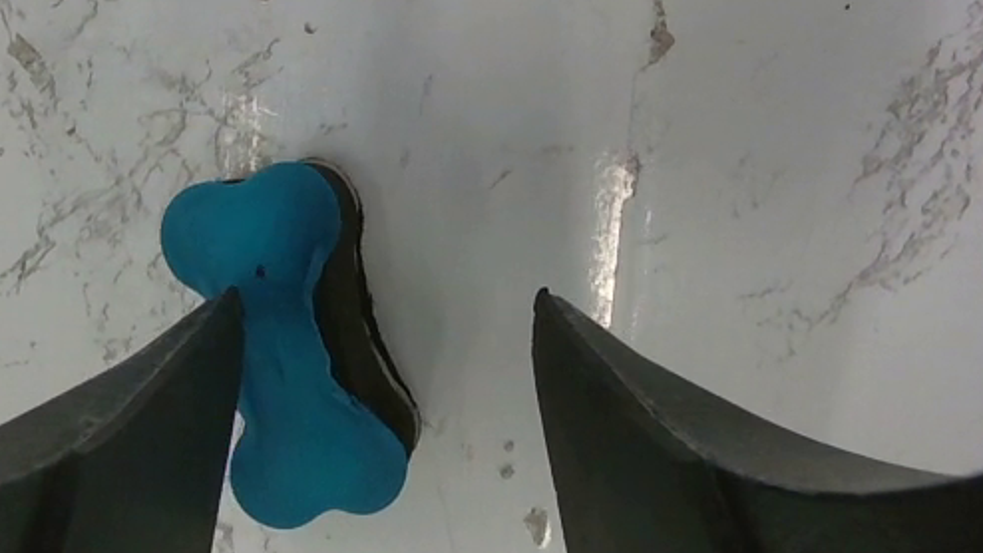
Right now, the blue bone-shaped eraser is 2.0 centimetres from the gripper tips.
